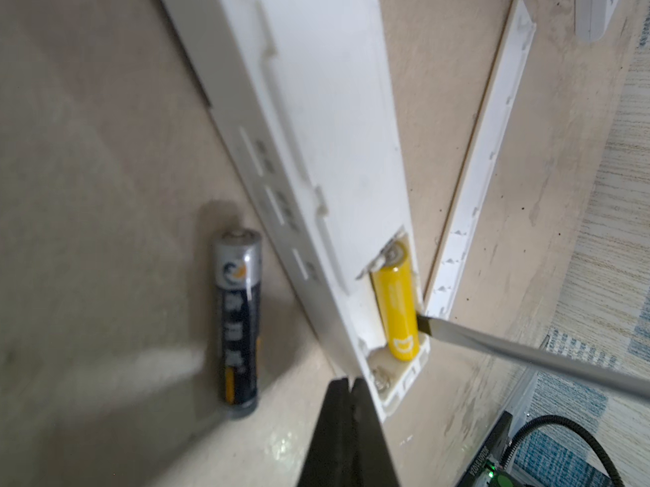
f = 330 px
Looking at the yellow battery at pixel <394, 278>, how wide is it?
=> 0.010 m
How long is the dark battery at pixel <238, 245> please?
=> 0.042 m
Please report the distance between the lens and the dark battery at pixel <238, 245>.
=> 0.068 m
